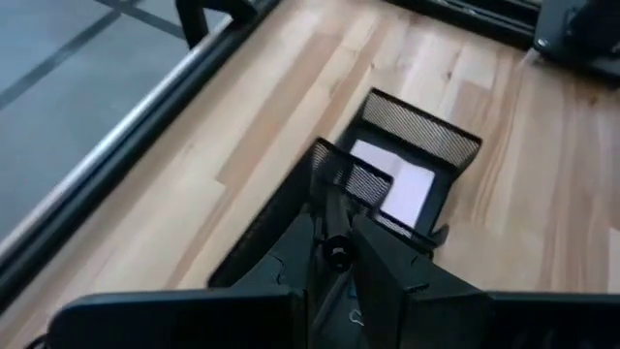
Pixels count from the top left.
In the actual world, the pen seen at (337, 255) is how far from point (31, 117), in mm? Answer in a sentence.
In the real scene, the pen seen at (337, 255) and point (31, 117) are separated by 1807 millimeters, point to point.

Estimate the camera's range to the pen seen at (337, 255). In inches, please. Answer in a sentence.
Relative to the camera, the pen seen at (337, 255) sits at a depth of 3.6 inches.

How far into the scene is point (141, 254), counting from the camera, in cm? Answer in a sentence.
In camera coordinates, point (141, 254) has a depth of 25.1 centimeters.

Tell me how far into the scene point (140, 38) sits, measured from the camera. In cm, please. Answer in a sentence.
In this image, the depth of point (140, 38) is roughly 163.9 centimeters.

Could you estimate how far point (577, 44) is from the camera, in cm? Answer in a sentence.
The estimated depth of point (577, 44) from the camera is 36.5 centimeters.

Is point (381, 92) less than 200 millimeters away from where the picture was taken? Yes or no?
No.

